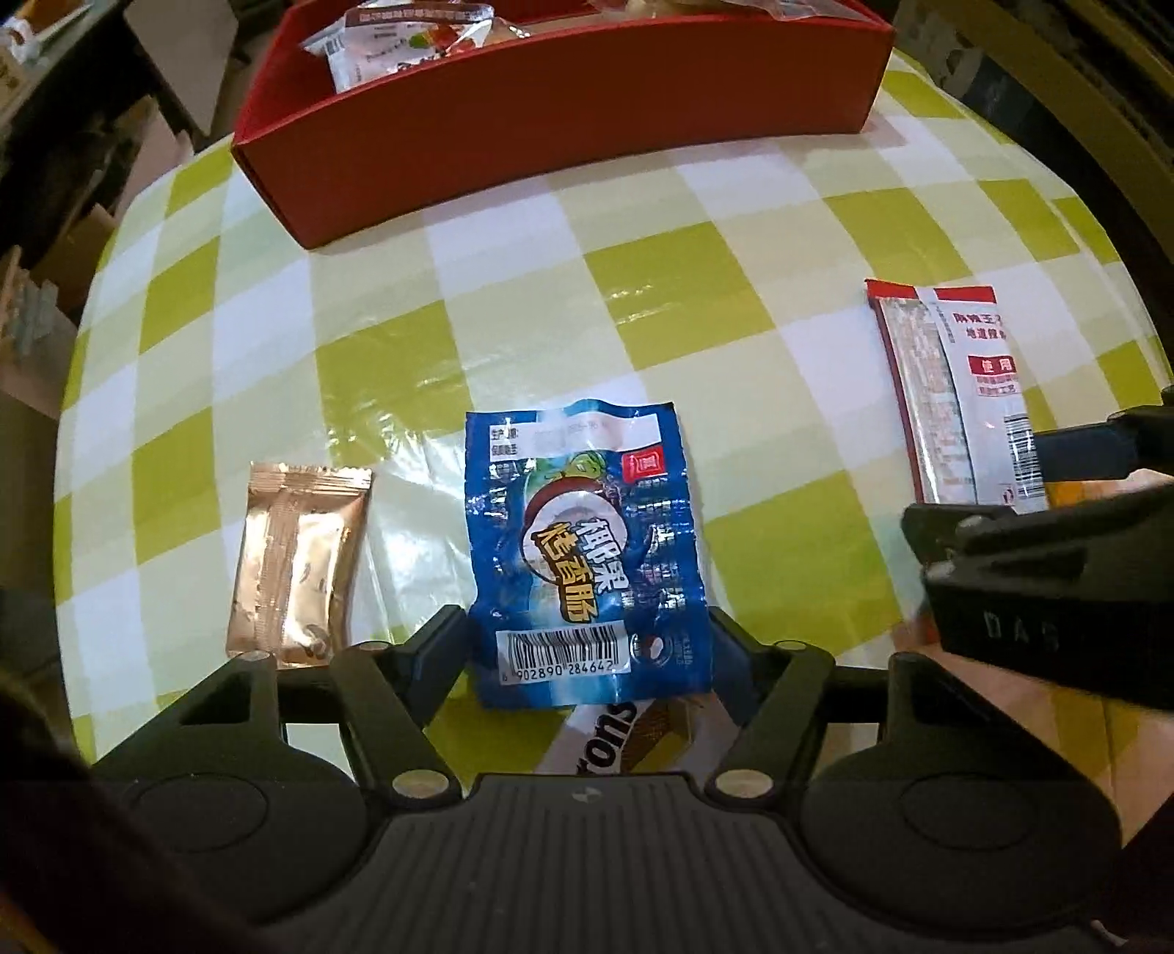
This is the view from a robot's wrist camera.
Measure the width of the blue packet from the image. In cm, please.
6.3
Please report the distance between the lens and the blue packet. In cm, please.
14.5
I'd like the distance from the camera to the red box at x=409, y=140. In cm, please.
17.3
